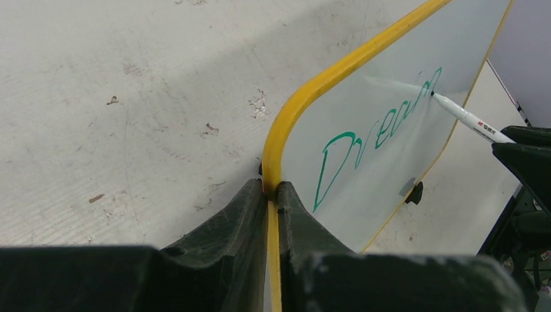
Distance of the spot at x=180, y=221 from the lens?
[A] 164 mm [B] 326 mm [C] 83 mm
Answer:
B
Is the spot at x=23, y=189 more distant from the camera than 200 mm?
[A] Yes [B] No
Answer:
A
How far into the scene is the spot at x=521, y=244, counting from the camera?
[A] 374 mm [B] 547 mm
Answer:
B
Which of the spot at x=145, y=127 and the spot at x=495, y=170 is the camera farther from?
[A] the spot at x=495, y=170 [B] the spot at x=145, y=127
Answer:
A
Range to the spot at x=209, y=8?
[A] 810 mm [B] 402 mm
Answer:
B
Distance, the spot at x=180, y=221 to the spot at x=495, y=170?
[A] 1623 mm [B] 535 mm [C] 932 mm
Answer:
B
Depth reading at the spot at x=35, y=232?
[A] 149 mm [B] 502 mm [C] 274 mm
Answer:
C
